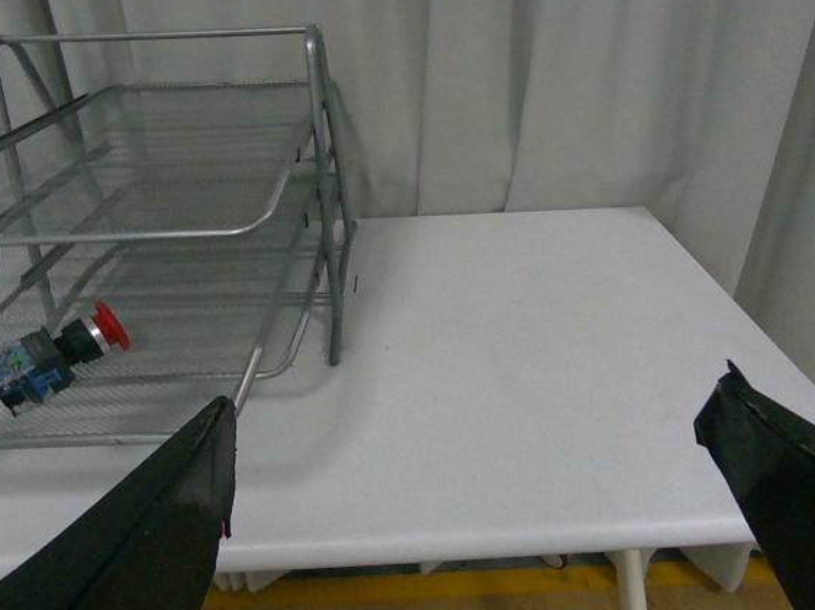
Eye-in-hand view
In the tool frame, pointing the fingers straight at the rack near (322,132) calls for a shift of 3 inches to the left and 3 inches down.
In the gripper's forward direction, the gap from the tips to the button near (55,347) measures 8 inches.
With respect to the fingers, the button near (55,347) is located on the left.
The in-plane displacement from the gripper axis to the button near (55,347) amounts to 9 inches to the left and 6 inches down.
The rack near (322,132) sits 17 inches from the gripper's fingertips.
